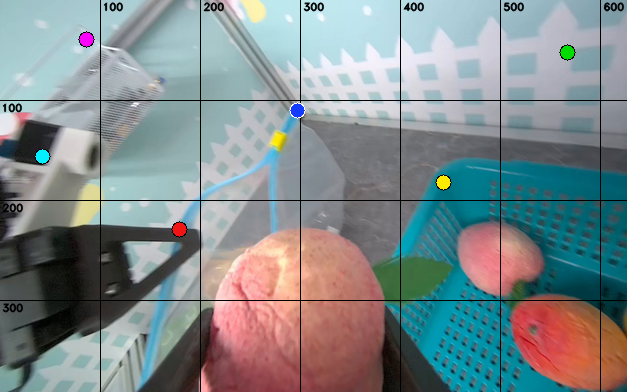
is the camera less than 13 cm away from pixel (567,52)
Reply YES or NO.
NO
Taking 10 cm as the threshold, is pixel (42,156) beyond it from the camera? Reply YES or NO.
YES
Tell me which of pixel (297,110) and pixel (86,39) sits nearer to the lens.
pixel (86,39)
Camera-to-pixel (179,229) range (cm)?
19.3 cm
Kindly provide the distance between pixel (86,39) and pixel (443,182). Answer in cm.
64.9 cm
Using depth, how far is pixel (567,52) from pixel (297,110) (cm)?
57.9 cm
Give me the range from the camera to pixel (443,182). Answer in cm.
30.3 cm
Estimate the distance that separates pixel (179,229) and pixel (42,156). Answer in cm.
10.8 cm
